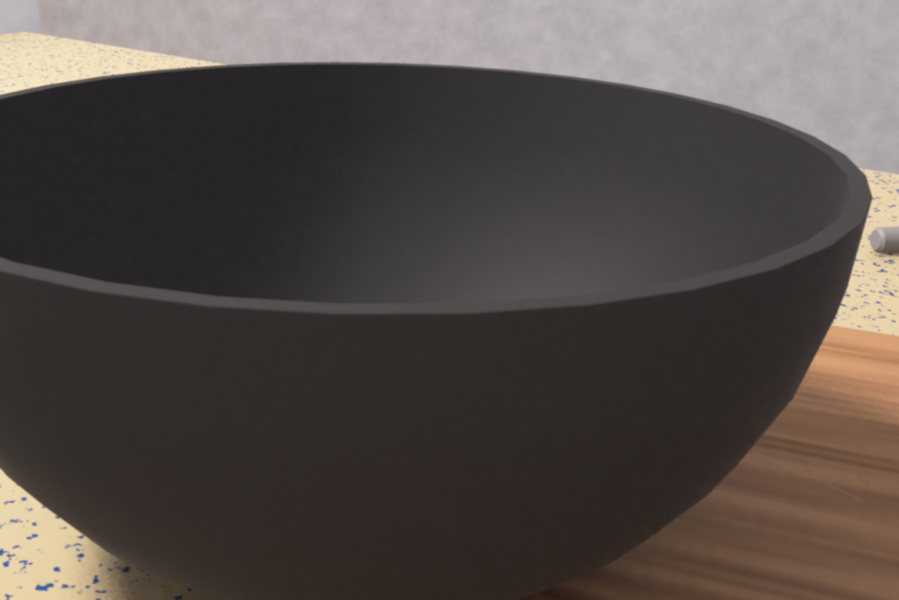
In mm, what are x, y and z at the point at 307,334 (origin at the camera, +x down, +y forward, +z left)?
(4, 120, 15)

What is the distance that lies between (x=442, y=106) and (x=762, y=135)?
3.06 inches

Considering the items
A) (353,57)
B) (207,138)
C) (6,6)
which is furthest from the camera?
(353,57)

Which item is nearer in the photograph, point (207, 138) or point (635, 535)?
point (635, 535)

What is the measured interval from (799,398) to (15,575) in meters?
0.17

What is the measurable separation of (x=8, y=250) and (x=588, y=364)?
0.427 ft

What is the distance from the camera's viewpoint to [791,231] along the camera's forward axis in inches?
8.03

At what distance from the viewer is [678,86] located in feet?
11.83

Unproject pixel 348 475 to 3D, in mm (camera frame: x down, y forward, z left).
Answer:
(20, 130, 11)

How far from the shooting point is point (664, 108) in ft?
0.79

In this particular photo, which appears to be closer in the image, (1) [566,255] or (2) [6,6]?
(1) [566,255]

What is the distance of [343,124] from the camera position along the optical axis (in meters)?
0.26

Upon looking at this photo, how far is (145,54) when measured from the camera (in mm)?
681

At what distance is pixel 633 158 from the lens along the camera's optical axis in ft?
0.81

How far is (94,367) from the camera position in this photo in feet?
0.42

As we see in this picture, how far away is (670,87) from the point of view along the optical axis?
3613mm

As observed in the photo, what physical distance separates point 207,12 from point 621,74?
1.42m
